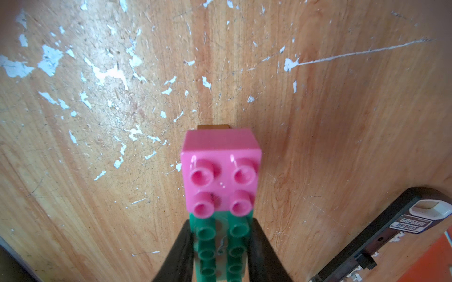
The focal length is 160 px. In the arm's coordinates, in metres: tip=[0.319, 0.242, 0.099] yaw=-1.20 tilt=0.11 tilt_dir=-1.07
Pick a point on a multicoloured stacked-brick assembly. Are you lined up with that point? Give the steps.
Multicoloured stacked-brick assembly: at (220, 170)
Going straight down, the gripper lands at: (222, 227)
Error right in the image ≈ -0.003 m
Error up in the image ≈ 0.048 m
Image right, in the arm's axes = (cos(yaw), sin(yaw)) = (cos(-1.20), sin(-1.20)) = (0.362, -0.932)
Image up, in the arm's axes = (-sin(yaw), cos(yaw)) = (0.932, 0.362)
Move = error right × image right + error up × image up = -0.003 × (0.362, -0.932) + 0.048 × (0.932, 0.362) = (0.044, 0.020) m
New position = tip + move = (0.319, 0.242) + (0.044, 0.020) = (0.363, 0.262) m
Length of the move = √(0.044² + 0.020²) = 0.048 m
Lined up (within 0.02 m)? 0.048 ≥ 0.02, so no
